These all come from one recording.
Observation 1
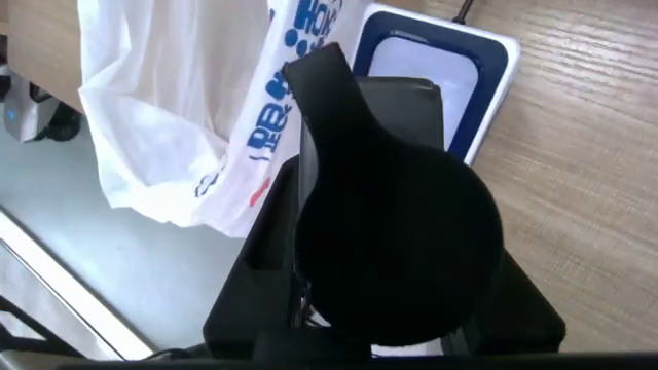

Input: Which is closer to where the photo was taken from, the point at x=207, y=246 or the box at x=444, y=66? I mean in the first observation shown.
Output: the box at x=444, y=66
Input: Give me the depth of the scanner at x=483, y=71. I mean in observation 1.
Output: 18.0 centimetres
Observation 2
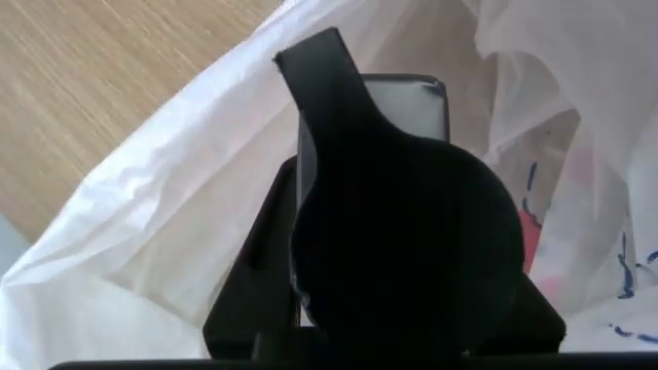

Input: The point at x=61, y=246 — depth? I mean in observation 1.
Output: 188.1 centimetres
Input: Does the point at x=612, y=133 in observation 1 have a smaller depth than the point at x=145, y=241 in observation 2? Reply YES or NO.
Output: NO
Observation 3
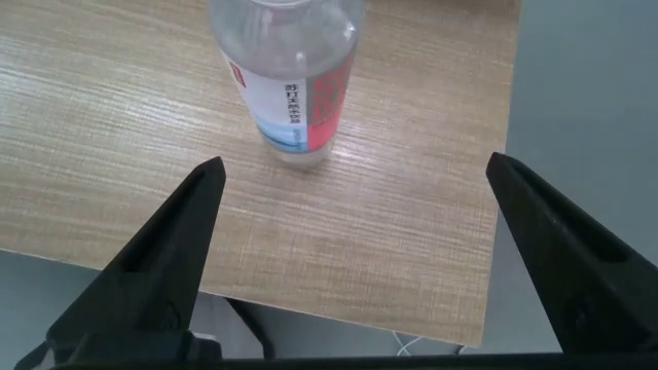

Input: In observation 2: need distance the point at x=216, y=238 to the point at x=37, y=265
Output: 7.4 centimetres
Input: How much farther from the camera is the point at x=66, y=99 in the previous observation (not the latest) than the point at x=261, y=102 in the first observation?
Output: 5.7 centimetres
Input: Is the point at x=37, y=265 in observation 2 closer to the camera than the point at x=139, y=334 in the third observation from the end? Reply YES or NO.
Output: YES
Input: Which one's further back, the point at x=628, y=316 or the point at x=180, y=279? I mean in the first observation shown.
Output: the point at x=180, y=279
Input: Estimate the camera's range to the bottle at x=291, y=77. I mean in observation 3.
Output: 12.0 centimetres
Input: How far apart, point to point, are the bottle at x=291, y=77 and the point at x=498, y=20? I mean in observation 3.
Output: 27.4 centimetres
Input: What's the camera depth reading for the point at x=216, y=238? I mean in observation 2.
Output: 17.7 centimetres
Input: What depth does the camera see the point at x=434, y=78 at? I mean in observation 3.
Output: 29.1 centimetres
